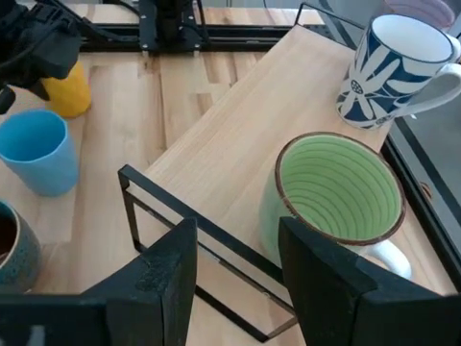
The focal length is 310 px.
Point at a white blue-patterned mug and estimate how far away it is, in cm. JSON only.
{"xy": [407, 53], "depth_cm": 30.4}
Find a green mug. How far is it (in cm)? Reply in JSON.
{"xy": [332, 185], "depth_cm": 25.4}
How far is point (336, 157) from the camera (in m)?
0.24
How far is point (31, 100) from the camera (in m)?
0.56
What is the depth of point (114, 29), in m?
0.67
